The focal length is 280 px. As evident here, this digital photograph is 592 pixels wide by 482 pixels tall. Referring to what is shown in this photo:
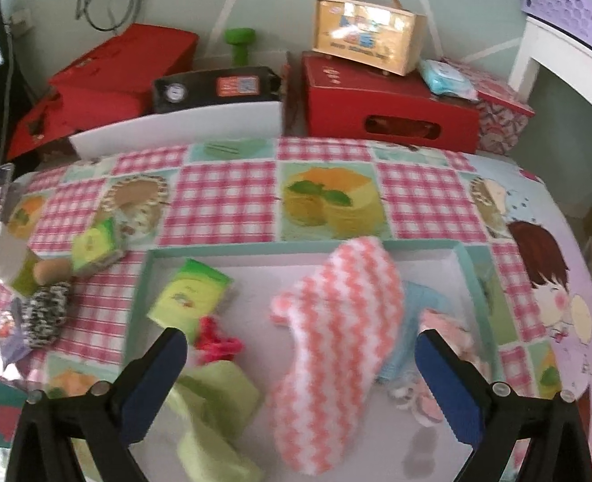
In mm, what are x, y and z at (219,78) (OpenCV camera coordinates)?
(-113, -239, 342)

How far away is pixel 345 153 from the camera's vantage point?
34.1 cm

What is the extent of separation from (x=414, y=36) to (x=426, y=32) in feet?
0.671

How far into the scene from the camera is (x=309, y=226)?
10.82 inches

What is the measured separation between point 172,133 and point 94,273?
0.825 ft

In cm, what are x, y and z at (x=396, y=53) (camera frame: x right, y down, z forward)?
(18.1, -34.1, 38.8)

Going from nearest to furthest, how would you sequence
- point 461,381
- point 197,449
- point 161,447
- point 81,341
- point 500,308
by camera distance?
point 461,381 < point 197,449 < point 161,447 < point 81,341 < point 500,308

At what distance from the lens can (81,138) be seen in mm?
368

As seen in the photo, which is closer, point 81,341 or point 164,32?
point 81,341

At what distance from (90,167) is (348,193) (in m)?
0.396

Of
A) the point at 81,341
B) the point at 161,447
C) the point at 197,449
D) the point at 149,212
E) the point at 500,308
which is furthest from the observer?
the point at 149,212

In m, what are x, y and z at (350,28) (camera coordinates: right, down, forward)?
(0.103, -0.405, 0.400)

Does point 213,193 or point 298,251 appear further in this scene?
point 213,193

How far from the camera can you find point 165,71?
0.371 metres

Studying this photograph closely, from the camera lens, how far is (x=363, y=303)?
0.595ft

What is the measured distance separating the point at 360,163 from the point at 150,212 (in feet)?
0.856

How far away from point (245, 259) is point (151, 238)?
11.7cm

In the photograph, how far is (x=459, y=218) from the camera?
285mm

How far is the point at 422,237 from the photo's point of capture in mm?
270

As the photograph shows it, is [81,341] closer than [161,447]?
No

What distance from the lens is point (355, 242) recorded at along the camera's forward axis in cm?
21.5

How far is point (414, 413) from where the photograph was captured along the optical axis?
16.6cm

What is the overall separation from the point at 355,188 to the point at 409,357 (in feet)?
0.641
